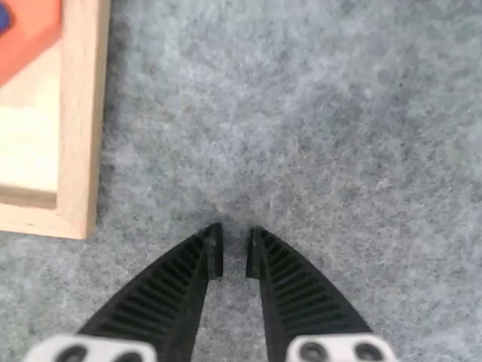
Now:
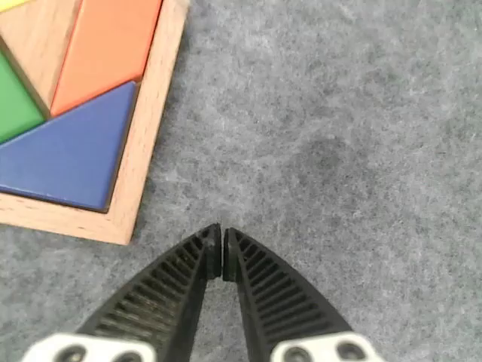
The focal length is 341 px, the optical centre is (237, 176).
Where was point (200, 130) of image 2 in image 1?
[161, 85]
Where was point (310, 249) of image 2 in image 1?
[315, 227]
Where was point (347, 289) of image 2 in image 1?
[361, 270]
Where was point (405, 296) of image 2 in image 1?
[441, 275]
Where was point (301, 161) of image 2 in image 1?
[304, 118]
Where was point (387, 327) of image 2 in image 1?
[411, 308]
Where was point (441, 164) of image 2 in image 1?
out of view
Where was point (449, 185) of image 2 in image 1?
out of view
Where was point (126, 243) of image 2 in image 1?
[82, 236]
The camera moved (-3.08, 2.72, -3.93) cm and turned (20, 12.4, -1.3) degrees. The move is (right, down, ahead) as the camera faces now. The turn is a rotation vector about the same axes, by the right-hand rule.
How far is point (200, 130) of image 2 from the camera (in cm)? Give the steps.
In image 1: (161, 85)
Lens distortion: small
Without the rotation = (161, 85) rotated by (-20, -12.4, 1.3) degrees = (82, 202)
Parallax in x = 82 − 200 = -118 px
Pixels from centre = 82 − 237 = -155 px
Depth = (focal length × move right − pixels from centre × move ahead) / parallax = (341 × (-3.08) − (-155) × (-3.93)) / (-118) = (-1050.28 − 609.15) / (-118) = -1659.43 / (-118) = 14.1 cm
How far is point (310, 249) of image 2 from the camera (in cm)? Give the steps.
In image 1: (315, 227)
Lens distortion: small
Without the rotation = (315, 227) rotated by (-20, -12.4, 1.3) degrees = (241, 359)
Parallax in y = 359 − 249 = 110 px
Pixels from centre = 359 − 176 = 183 px
Depth = (focal length × move down − pixels from centre × move ahead) / parallax = (341 × 2.72 − 183 × (-3.93)) / 110 = (927.52 − (-719.19)) / 110 = 1646.71 / 110 = 15.0 cm
